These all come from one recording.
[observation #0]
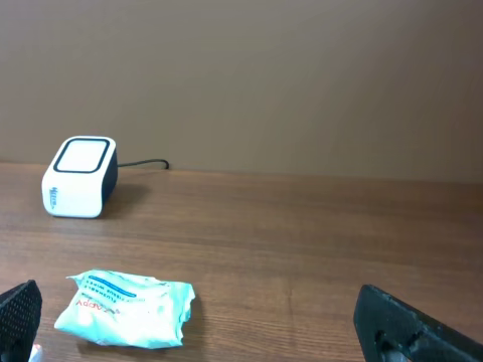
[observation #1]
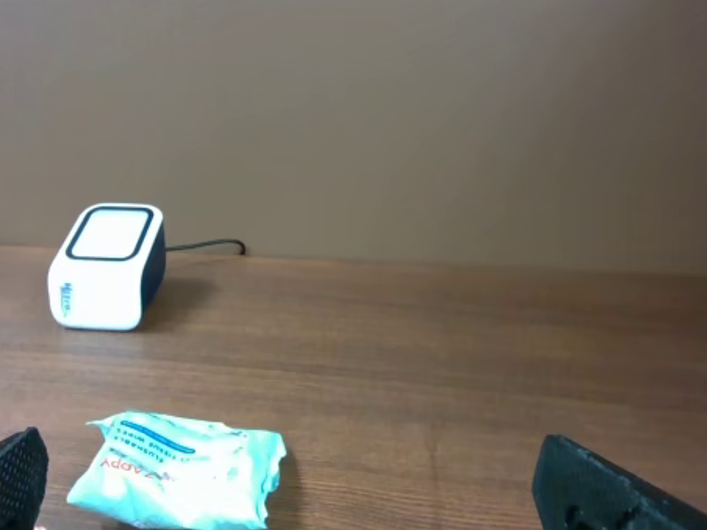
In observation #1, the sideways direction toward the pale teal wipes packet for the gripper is left.
